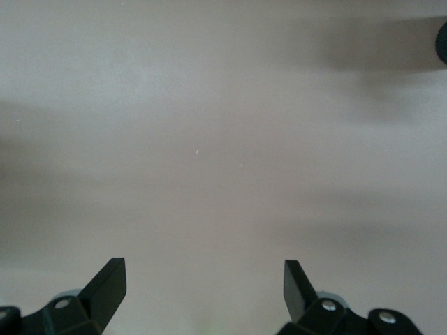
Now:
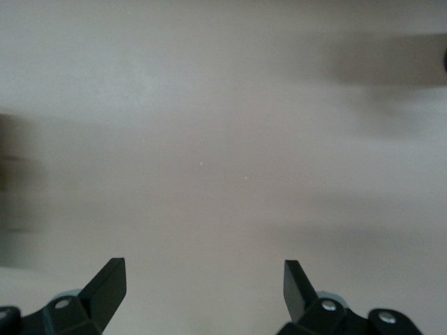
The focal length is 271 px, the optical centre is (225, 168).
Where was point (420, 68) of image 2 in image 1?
[411, 53]
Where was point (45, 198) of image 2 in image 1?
[45, 189]
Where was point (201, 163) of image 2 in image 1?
[197, 151]
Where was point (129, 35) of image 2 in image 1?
[123, 26]
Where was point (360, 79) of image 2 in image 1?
[352, 64]
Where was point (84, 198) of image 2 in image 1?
[83, 188]
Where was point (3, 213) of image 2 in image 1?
[4, 205]
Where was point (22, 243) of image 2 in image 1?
[24, 234]
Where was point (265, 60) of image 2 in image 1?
[258, 48]
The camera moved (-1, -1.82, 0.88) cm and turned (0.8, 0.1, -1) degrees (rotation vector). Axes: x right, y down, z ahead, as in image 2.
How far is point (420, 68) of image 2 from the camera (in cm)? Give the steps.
In image 1: (411, 53)
Lens distortion: small
With the camera's turn undone = (411, 53) rotated by (-0.8, -0.1, 1) degrees = (411, 61)
Shift in x = 411 - 420 = -9 px, too small to triangulate
Depth by eye ≈ 51.2 cm
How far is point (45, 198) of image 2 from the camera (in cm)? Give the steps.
In image 1: (45, 189)
Lens distortion: small
With the camera's turn undone = (45, 189) rotated by (-0.8, -0.1, 1) degrees = (44, 190)
Shift in y = 190 - 198 = -8 px, too small to triangulate
Depth by eye ≈ 60.7 cm
